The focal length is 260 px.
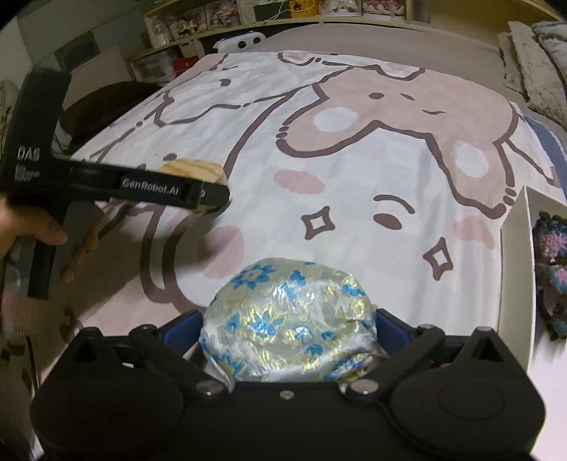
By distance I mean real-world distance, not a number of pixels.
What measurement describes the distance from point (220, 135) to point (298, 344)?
278 millimetres

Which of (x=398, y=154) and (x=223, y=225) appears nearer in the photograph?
(x=223, y=225)

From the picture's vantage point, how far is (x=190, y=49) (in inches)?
41.89

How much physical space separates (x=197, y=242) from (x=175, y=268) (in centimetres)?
2.7

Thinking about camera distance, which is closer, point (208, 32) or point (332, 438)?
point (332, 438)

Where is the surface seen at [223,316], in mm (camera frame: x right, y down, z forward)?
(-30, 32, 114)

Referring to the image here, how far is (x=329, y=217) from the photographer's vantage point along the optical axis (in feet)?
0.677

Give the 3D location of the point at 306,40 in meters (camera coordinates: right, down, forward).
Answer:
(0.046, -0.566, 0.566)

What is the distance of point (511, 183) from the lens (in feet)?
0.642

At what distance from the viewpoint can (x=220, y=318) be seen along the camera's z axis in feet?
0.373

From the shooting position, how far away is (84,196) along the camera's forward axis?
109 millimetres

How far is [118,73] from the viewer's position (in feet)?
3.840

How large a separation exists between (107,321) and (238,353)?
0.138 m

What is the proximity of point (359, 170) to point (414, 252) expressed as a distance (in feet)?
0.321

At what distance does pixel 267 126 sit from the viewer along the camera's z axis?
29.2cm

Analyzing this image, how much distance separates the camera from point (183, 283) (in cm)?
18.2

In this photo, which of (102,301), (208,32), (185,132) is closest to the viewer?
(102,301)

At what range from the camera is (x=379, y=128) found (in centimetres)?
26.8

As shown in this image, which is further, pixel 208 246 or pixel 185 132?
pixel 185 132

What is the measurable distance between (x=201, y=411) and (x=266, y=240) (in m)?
0.156

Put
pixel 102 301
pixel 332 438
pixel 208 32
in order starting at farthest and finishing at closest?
pixel 208 32
pixel 102 301
pixel 332 438

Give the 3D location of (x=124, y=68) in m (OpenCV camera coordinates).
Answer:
(-1.101, -1.180, 1.199)

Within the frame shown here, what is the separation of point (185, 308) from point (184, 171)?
12.6cm
